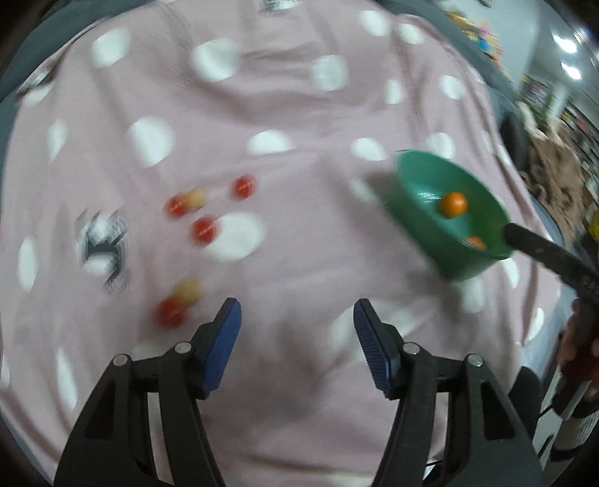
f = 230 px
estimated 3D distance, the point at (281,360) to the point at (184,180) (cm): 25.2
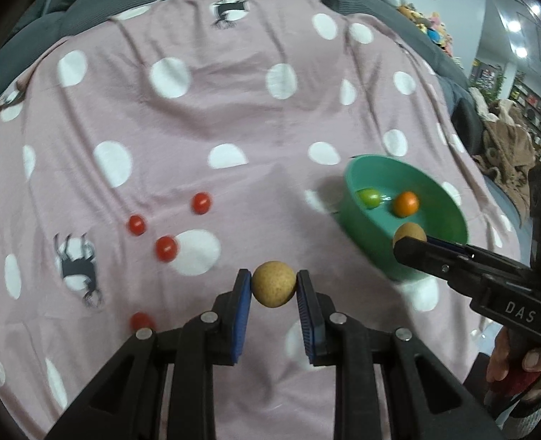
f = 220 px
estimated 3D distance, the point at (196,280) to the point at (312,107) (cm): 39.7
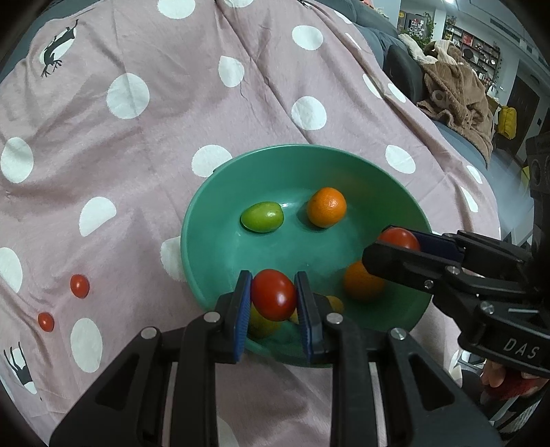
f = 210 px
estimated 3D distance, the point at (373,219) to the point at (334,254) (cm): 6.0
